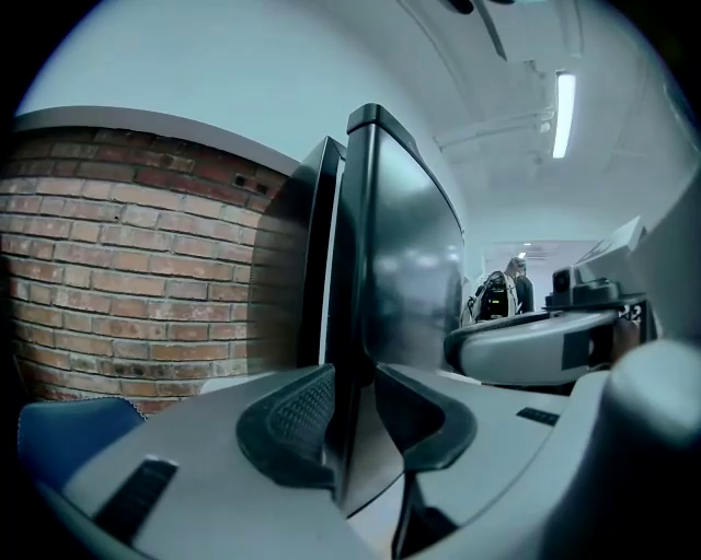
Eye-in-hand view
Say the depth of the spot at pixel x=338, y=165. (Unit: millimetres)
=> 159
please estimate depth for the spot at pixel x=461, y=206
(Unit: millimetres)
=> 2128
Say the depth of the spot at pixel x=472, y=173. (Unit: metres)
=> 1.975
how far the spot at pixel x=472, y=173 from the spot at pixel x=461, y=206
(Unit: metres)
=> 0.605
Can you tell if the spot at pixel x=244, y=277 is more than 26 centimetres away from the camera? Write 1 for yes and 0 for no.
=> 1
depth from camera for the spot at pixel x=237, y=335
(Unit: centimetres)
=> 43.8
